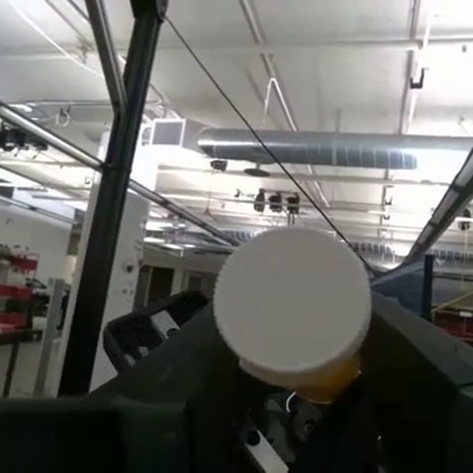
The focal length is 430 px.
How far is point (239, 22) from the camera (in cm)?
263.4
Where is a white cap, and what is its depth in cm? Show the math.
Location: (292, 287)
Edge pixels: (227, 343), (361, 263)
Span in pixels = √((361 − 227)² + (343 − 263)²) = 156 px
Physical span ≈ 2.5 cm
Depth = focal length × physical span / span in pixels = 430 × 2.5 / 156 = 6.9 cm
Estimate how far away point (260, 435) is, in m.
0.164
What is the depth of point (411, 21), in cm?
243.9
